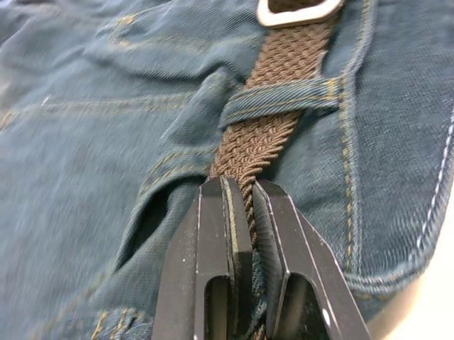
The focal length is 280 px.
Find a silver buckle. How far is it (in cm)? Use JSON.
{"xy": [317, 13], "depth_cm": 12.6}
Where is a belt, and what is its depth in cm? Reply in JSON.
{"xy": [234, 239], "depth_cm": 6.5}
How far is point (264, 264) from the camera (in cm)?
7.1
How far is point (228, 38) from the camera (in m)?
0.151
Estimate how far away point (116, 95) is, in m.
0.169
